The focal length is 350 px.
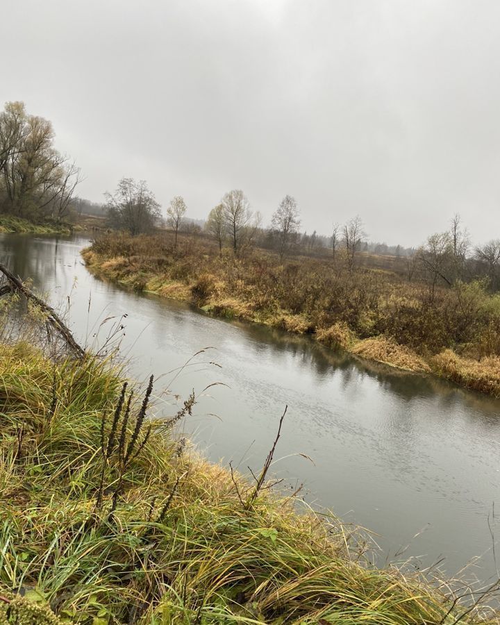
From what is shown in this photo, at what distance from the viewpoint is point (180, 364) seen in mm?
8328

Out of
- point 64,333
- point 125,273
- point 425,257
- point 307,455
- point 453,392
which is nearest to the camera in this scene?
point 64,333

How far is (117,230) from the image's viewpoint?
46.2 metres

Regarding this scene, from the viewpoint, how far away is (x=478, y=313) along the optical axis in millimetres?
14523

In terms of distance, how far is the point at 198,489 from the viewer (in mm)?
2787

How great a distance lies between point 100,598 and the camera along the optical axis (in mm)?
1599

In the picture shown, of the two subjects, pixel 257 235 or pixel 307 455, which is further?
pixel 257 235

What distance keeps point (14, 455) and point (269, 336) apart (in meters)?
11.2

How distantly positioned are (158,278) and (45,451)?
58.4 ft

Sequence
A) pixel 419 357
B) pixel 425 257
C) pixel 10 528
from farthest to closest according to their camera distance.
1. pixel 425 257
2. pixel 419 357
3. pixel 10 528

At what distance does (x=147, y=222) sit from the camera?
4391cm

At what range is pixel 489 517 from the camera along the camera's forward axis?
466cm

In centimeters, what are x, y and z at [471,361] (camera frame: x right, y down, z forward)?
(727, 161, 1138)

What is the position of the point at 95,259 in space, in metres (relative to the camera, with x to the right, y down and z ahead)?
(-11.02, -3.79, 24.77)

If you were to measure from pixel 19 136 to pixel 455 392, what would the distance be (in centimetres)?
4965

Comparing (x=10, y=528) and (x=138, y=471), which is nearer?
(x=10, y=528)

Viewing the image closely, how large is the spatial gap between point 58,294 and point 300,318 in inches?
371

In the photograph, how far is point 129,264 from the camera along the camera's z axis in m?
21.6

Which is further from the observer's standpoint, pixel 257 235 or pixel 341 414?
pixel 257 235

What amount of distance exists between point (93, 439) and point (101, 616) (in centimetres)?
138

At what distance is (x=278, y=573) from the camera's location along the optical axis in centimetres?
196

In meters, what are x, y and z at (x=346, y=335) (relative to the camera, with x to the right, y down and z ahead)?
(3.68, 0.89, 13.28)

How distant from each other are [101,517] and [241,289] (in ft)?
50.9
